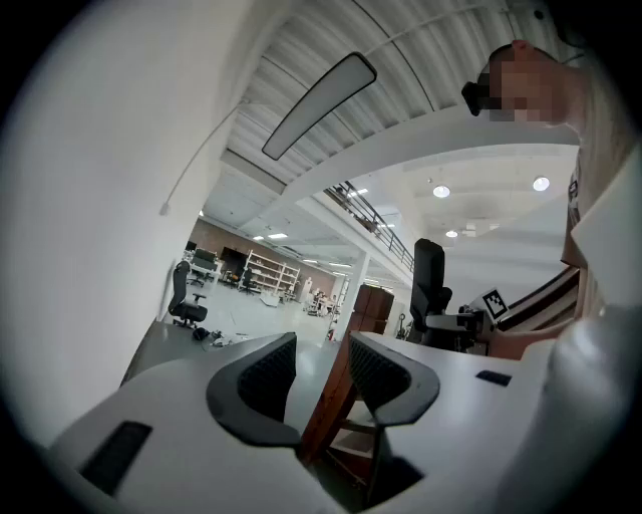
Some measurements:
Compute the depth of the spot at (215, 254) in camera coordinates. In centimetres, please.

422.8 cm.

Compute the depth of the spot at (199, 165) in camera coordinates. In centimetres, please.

113.5 cm.

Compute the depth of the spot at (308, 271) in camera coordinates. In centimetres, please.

604.1 cm.

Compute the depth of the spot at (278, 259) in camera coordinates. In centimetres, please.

593.2 cm.

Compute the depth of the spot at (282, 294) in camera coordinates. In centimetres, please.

568.0 cm.

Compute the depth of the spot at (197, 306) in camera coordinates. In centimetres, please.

197.5 cm.

